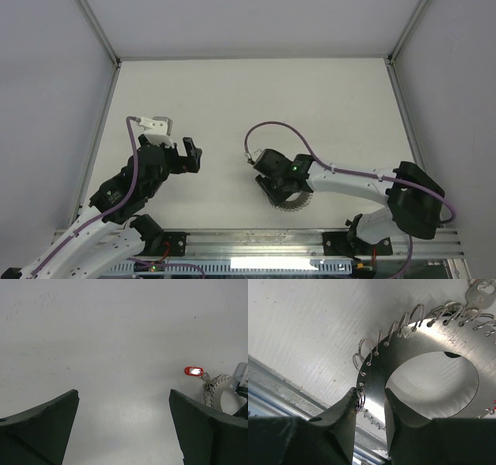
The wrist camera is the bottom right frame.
Query: I want to know how far point (294, 303) is from point (417, 394).
(A) 16.4 cm
(B) 33.8 cm
Result: A
Query: How far does point (346, 441) lie from the point of view of this shot?
(A) 3.6 cm
(B) 7.5 cm
(C) 1.7 cm
(D) 15.5 cm
Result: B
Query: Please tell me the depth of point (417, 370) as seen from the camera.
(A) 16.8 cm
(B) 30.4 cm
Result: A
Query: Relative to the camera, is point (321, 414) farther off than point (417, 395)?
(A) Yes
(B) No
Result: B
Query: i need the depth for point (294, 303)
(A) 14.2 cm
(B) 7.3 cm
Result: A
Query: How far apart are point (417, 370) and point (454, 367) in real space, point to point?
(A) 3.9 cm
(B) 7.8 cm
(C) 15.8 cm
(D) 1.9 cm
Result: A
Query: How far is point (346, 441) to point (321, 414)?
Result: 2.0 cm
